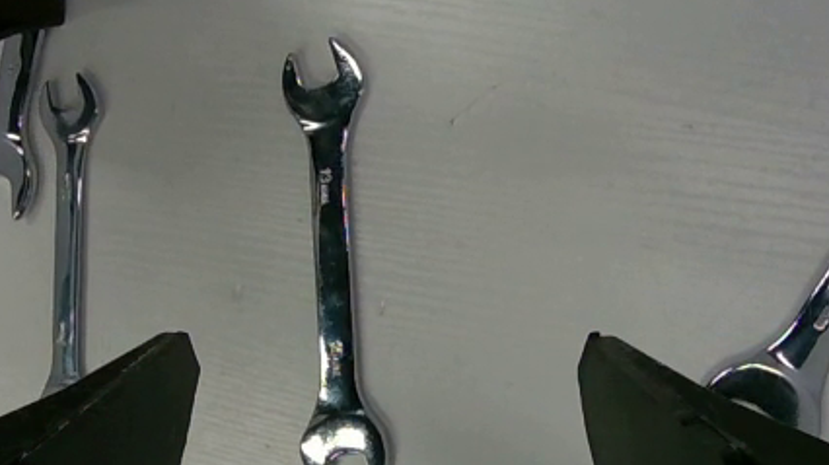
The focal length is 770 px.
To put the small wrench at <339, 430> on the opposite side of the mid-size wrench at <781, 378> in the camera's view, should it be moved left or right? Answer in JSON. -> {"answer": "right"}
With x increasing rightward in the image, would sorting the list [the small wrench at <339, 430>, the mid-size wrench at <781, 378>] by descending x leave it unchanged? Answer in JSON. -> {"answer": "no"}
